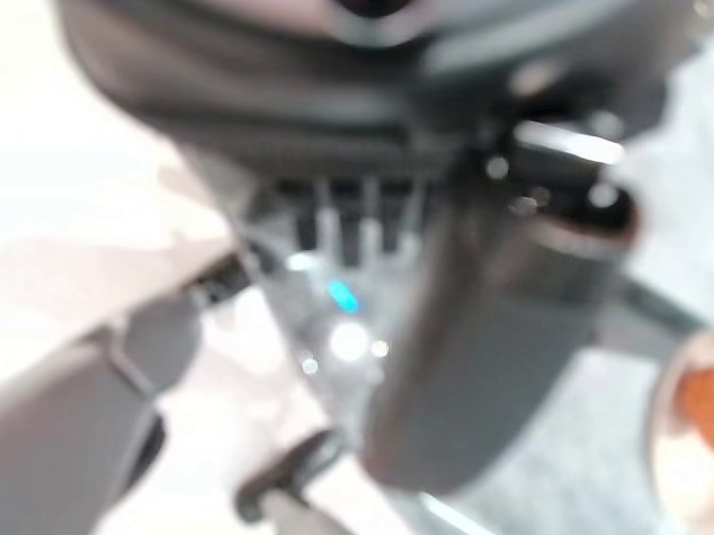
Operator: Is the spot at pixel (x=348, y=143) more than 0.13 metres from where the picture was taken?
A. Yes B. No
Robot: B. No
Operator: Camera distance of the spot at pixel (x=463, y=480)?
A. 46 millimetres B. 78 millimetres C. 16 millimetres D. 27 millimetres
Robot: B. 78 millimetres
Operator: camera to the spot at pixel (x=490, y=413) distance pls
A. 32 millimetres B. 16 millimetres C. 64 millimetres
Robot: C. 64 millimetres
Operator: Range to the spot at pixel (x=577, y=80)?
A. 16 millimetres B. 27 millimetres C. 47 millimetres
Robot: C. 47 millimetres
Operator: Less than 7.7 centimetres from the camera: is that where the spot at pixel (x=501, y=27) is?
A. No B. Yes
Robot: B. Yes
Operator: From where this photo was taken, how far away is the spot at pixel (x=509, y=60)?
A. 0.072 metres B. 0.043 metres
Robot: B. 0.043 metres
